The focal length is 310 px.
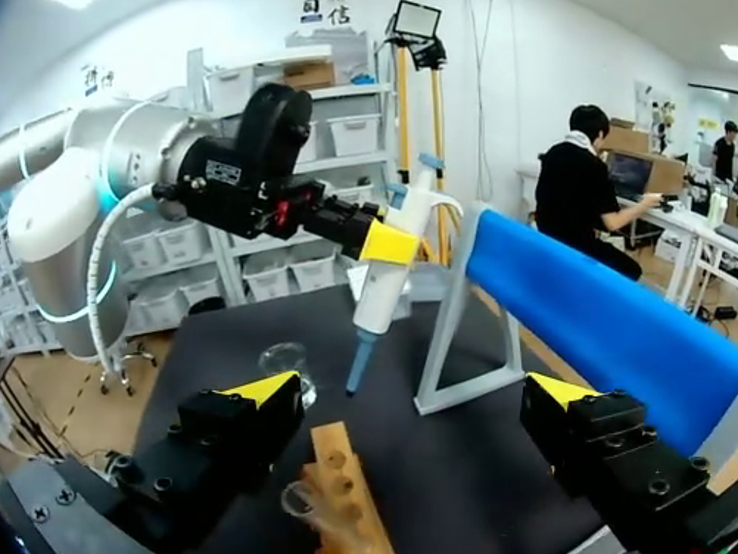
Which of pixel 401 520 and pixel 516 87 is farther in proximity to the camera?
pixel 516 87

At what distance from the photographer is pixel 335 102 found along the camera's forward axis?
76.38 inches

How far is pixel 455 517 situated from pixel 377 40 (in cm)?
254.2

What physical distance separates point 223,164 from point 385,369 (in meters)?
0.39

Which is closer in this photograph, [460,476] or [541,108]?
[460,476]

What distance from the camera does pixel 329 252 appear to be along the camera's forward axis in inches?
85.05

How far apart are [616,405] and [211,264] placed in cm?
232.5

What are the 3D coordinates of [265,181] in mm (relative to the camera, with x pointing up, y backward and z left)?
(64, -201, 73)

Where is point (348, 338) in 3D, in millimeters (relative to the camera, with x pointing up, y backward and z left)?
(-111, -562, 39)

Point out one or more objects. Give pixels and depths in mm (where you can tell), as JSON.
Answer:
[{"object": "beaker", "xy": [287, 360]}, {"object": "blue stand", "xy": [600, 323], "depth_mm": 145}, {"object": "pipette", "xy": [380, 279], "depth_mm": 240}]

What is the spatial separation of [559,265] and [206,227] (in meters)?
2.04

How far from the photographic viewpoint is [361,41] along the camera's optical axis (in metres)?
1.81

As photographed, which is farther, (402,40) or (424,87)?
(424,87)

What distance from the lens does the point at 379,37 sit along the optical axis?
1811 mm

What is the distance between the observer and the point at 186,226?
5.319 ft

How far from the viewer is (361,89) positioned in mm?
1533

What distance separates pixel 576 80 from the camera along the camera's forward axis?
212.9 centimetres

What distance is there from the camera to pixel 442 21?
5.886ft
